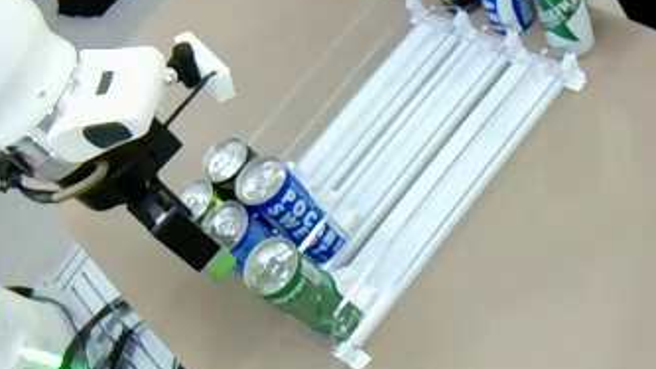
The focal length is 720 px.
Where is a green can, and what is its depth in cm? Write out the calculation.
Location: (278, 275)
Endpoints: (285, 311), (322, 270)
Size in the image = √((322 − 285)² + (311 − 270)²) = 55 px
Real size ≈ 4.7 cm
Depth = focal length × real size ÷ size in the image = 720 × 4.7 ÷ 55 = 61.5 cm
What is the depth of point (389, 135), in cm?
77.7
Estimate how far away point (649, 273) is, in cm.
61.9
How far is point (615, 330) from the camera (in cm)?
61.1
